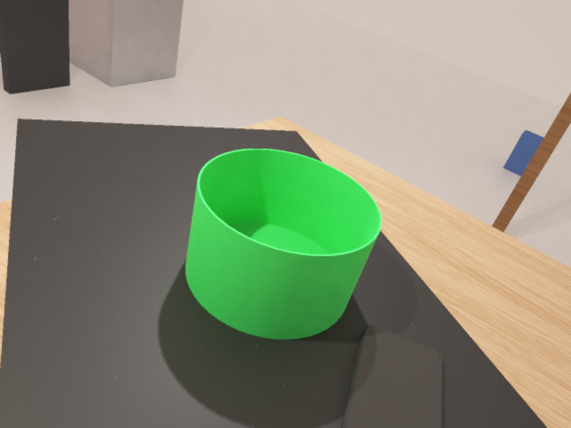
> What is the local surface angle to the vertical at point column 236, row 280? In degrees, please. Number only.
1
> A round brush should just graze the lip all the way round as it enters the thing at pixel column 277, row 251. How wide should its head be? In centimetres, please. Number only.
15.4
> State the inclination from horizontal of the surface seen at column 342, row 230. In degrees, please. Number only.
89
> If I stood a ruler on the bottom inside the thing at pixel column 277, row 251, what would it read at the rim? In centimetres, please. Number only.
8.7
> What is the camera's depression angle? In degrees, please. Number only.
33
